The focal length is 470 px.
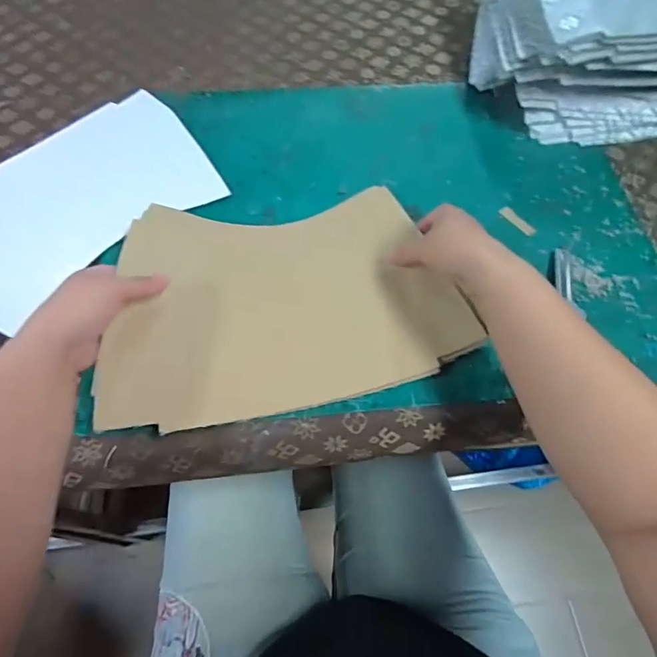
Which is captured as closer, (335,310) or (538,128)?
(335,310)

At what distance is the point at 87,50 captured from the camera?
0.65m

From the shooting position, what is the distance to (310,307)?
471 mm

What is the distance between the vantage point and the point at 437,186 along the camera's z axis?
1.786 ft

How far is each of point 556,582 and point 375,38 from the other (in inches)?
44.73

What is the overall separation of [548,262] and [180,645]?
21.02 inches

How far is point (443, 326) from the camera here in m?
0.43

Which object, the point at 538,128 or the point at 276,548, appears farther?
the point at 538,128

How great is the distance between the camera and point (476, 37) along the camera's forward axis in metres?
0.63

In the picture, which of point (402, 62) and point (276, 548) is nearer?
point (276, 548)

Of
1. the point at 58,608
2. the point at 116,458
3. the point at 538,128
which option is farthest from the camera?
the point at 58,608

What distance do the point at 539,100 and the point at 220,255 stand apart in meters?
0.42

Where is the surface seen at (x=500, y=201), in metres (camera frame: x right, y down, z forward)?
(0.196, -0.145, 0.536)

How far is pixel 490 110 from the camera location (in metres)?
0.61

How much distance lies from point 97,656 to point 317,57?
1.18 metres

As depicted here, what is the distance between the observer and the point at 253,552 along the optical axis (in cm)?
51.5

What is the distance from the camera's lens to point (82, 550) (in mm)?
992

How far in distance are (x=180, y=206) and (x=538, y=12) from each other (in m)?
0.45

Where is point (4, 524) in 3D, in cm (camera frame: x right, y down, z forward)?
(-19.3, 11.7, 28.0)

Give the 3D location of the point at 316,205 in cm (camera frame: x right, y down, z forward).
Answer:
(-1.3, -13.8, 52.7)

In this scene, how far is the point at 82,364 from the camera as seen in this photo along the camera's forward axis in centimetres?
36.8

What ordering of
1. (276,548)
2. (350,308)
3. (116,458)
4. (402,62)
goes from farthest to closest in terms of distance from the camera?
(402,62)
(276,548)
(350,308)
(116,458)

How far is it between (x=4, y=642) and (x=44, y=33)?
2.465 ft
